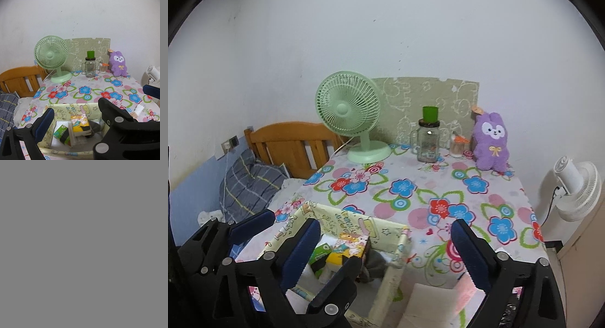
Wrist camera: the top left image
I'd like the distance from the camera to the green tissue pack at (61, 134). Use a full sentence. The green tissue pack at (61, 134) is at a depth of 216 mm.
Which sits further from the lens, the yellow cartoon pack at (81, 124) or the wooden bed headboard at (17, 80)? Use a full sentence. Out of the wooden bed headboard at (17, 80) and the yellow cartoon pack at (81, 124), the one further from the camera is the wooden bed headboard.
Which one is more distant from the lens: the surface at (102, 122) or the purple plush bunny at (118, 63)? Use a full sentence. Between the surface at (102, 122) and the purple plush bunny at (118, 63), the more distant from the lens is the purple plush bunny at (118, 63).
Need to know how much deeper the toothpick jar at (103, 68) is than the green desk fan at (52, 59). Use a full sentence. In this image, the toothpick jar at (103, 68) is behind the green desk fan at (52, 59) by roughly 188 mm.
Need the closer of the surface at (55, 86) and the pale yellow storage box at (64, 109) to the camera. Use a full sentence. When the surface at (55, 86) and the pale yellow storage box at (64, 109) are compared by distance to the camera, the closer is the pale yellow storage box at (64, 109).
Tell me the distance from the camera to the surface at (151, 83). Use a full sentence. The z-distance from the camera to the surface at (151, 83) is 613 mm.
